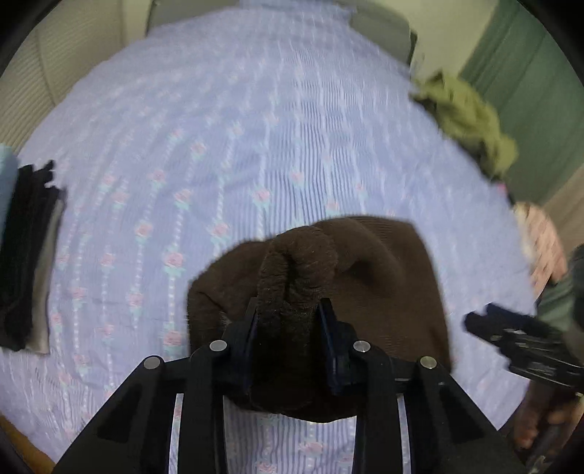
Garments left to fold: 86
> Taking depth into account, what's the distance between the spot at pixel x=222, y=142 and the blue flowered bedspread at x=256, y=128? Measure in m. No need to be exact. Tell me briefly.
Somewhere around 0.07 metres.
> how far apart the spot at pixel x=221, y=137 and the spot at pixel x=230, y=370
Measure in m. No need to be exact. Tell me briefly.
Around 0.33 metres.
> From the camera's point of view, which is nearer: the blue flowered bedspread at x=256, y=128 or the spot at pixel x=139, y=172? Tell me briefly.
Looks like the spot at pixel x=139, y=172.
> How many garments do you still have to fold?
86 garments
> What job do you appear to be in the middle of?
Handling or folding laundry
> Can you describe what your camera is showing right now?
Black gripper jaws are holding a bunched-up dark brown cloth over a bed with a pale blue floral cover, with other clothes and another gripper around the edges.
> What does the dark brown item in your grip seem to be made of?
Soft fabric
